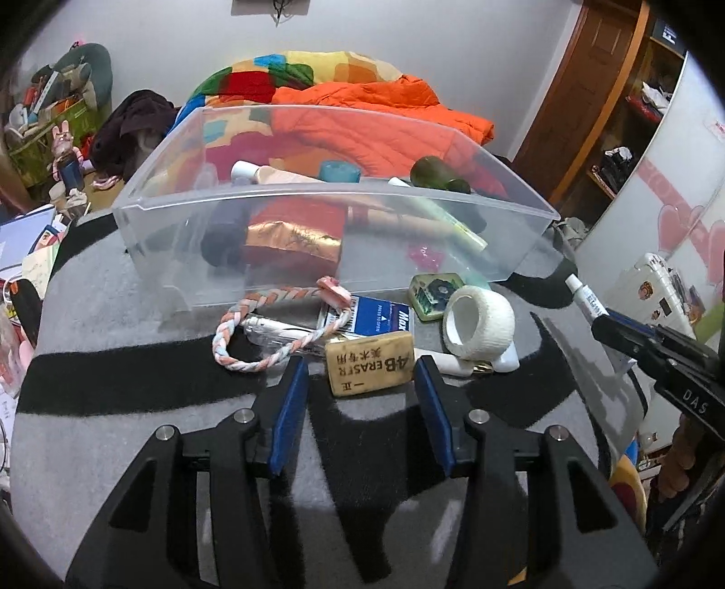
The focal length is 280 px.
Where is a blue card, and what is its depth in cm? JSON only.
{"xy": [375, 317], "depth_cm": 15.2}
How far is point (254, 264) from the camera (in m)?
0.13
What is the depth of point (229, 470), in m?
0.05
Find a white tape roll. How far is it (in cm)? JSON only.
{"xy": [480, 326], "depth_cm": 12.9}
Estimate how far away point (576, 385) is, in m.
0.15
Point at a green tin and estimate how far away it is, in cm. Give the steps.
Position in the image: (432, 295)
Edge pixels: (435, 273), (437, 320)
Apparent span = √((437 − 435)² + (320 − 273)²) = 47 px
Physical span ≈ 3.0 cm
Distance = focal length × physical span ÷ apparent span = 280 × 3.0 ÷ 47 = 17.9 cm
